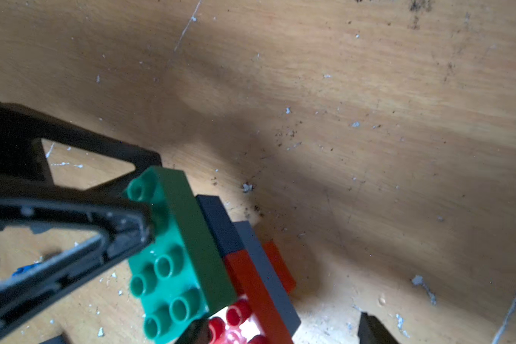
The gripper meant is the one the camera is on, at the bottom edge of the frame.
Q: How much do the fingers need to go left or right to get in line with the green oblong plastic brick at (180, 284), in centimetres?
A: 4.0 centimetres to the left
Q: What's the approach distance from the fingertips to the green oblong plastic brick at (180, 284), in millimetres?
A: 13 millimetres
